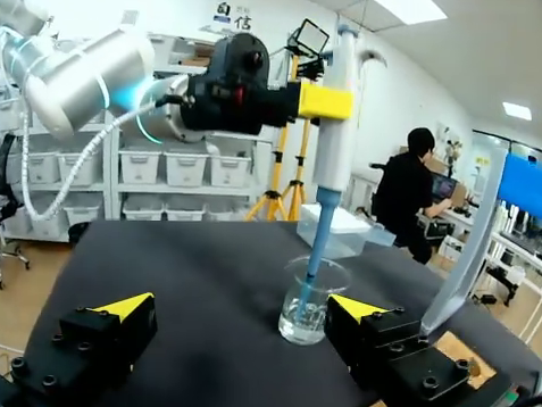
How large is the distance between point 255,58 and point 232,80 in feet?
0.155

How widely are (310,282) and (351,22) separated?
10.354 feet

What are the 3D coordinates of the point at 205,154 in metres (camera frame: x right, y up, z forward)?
(-0.444, 0.341, 1.571)

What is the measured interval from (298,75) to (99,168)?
1769 millimetres

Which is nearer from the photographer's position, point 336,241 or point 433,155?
point 336,241

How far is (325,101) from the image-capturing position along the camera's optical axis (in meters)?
0.164

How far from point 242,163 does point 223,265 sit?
1362mm

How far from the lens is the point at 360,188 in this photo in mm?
2633

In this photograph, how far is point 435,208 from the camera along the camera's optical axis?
1.418 metres

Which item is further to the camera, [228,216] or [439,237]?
[439,237]

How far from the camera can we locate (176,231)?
0.439m

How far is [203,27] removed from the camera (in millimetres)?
1671

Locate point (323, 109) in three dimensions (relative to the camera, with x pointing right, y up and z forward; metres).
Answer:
(0.040, 0.069, 0.166)

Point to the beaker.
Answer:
[311,301]

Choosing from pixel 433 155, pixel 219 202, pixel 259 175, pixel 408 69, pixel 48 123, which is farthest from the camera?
pixel 433 155

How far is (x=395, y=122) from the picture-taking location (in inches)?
112.56

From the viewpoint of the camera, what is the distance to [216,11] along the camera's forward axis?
1654 millimetres

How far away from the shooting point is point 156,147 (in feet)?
5.685
